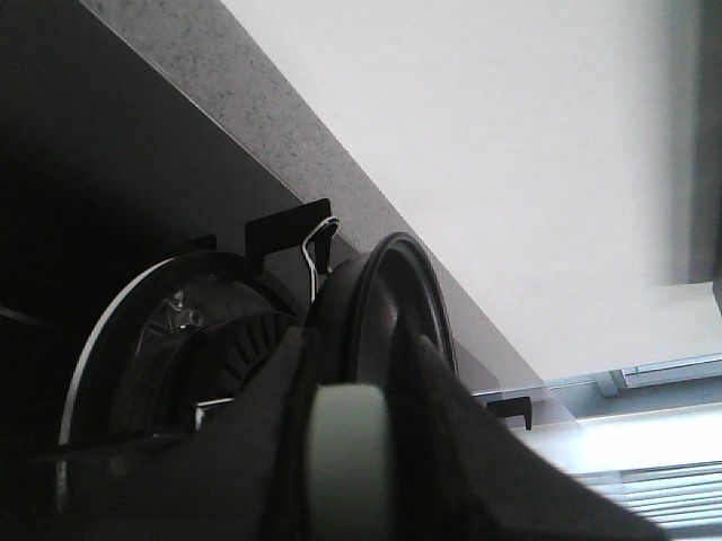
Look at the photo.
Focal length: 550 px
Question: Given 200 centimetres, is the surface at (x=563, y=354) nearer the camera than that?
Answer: yes

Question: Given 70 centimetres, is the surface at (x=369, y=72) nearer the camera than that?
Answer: yes

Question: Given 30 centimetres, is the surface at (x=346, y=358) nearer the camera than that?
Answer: yes

